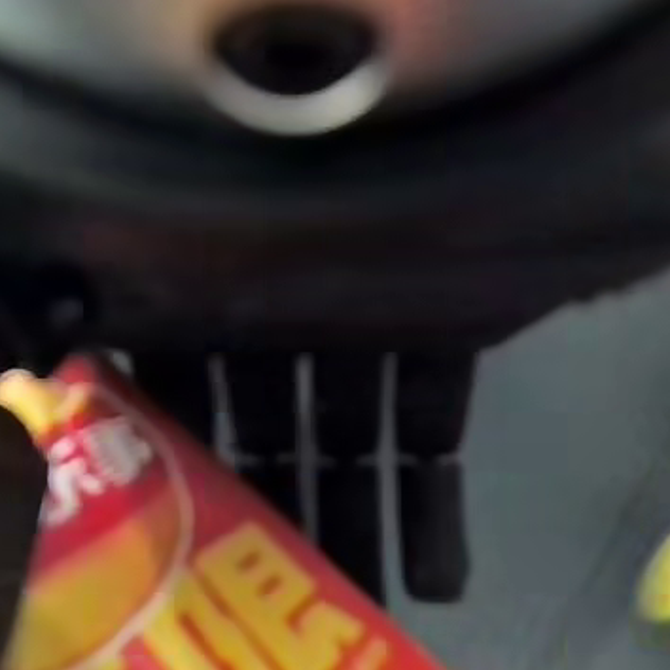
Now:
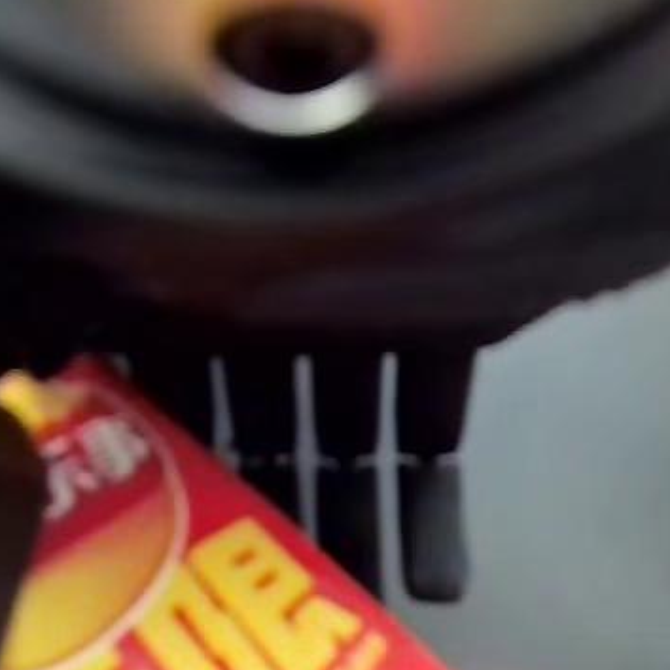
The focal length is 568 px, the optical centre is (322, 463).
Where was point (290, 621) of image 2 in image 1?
moved
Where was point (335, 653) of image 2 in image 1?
moved
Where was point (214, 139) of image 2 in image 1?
on the gripper
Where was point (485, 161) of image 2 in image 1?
on the gripper
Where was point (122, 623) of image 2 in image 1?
moved
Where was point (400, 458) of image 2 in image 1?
on the gripper
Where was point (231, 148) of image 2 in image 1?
on the gripper
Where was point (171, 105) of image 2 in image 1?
on the gripper
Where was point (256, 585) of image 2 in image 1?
moved
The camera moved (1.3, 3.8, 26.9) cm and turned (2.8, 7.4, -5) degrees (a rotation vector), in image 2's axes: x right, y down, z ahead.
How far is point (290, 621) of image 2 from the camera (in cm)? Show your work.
Match in image 1: it moved, so can't triangulate
Estimated depth ≈ 9.5 cm
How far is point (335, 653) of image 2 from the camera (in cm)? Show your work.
Match in image 1: it moved, so can't triangulate
Estimated depth ≈ 9.4 cm
